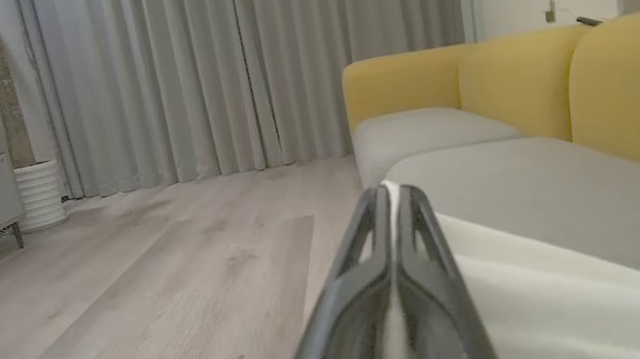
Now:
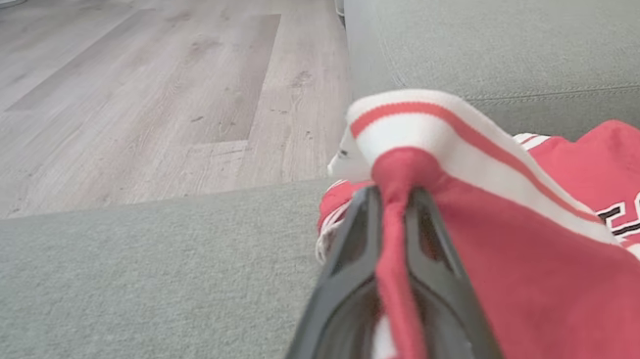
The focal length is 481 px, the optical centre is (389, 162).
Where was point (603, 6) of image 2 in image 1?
out of view
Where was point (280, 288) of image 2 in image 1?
out of view
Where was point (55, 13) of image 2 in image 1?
[93, 231]
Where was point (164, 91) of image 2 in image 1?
[201, 323]
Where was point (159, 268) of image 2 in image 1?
out of view
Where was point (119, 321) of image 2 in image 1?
out of view
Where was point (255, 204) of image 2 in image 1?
out of view
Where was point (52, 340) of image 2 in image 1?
out of view
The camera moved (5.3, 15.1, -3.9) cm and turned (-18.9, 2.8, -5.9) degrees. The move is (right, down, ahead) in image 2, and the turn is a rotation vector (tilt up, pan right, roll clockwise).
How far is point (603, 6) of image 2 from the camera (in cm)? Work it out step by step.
Match in image 1: out of view, so can't triangulate
Depth ≈ 65.6 cm
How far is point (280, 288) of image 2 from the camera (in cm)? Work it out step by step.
Match in image 1: out of view, so can't triangulate
Depth ≈ 21.5 cm
